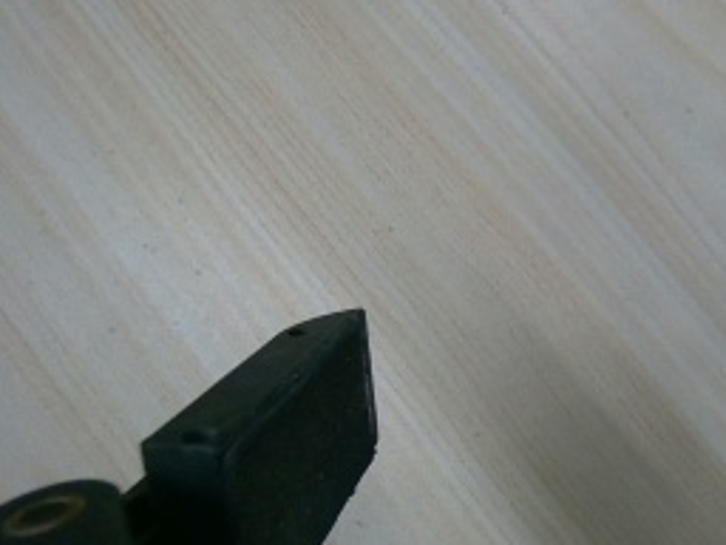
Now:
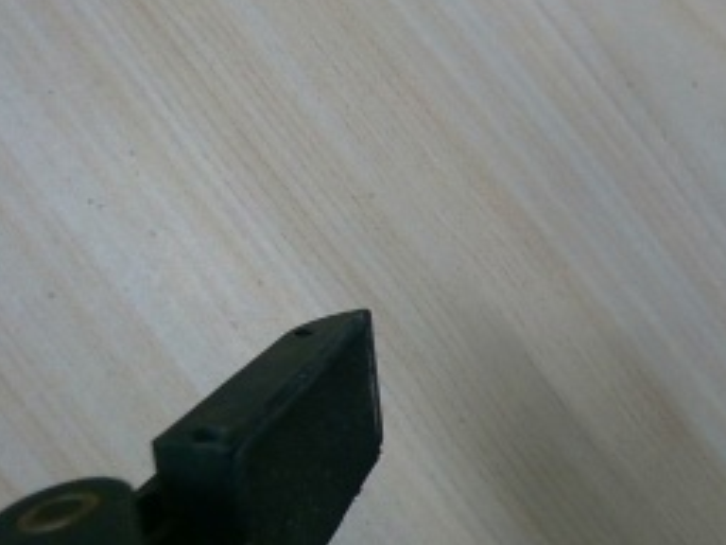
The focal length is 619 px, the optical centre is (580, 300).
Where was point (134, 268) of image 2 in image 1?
[182, 303]
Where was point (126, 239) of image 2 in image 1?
[175, 278]
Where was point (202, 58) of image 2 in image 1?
[239, 113]
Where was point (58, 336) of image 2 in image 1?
[117, 367]
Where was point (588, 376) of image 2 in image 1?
[596, 389]
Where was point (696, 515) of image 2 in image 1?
[705, 521]
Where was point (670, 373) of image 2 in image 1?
[675, 384]
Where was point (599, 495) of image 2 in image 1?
[611, 503]
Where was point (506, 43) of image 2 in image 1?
[510, 84]
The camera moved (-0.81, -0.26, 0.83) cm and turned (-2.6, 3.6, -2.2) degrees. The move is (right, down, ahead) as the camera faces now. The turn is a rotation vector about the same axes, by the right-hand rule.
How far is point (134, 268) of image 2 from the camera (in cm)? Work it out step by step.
In image 1: (182, 303)
Lens distortion: small
Without the rotation = (182, 303) rotated by (2.6, -3.6, 2.2) degrees = (125, 258)
Shift in y = 258 - 268 = -10 px
Pixels from centre = 258 - 300 = -42 px
Depth = (focal length * move down - pixels from centre * move ahead) / shift = (619 * (-0.26) - (-42) * 0.83) / (-10) = (-160.94 - (-34.86)) / (-10) = -126.08 / (-10) = 12.6 cm
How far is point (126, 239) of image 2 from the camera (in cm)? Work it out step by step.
In image 1: (175, 278)
Lens distortion: small
Without the rotation = (175, 278) rotated by (2.6, -3.6, 2.2) degrees = (117, 231)
Shift in x = 117 - 126 = -9 px, too small to triangulate
Estimated depth ~ 13.3 cm
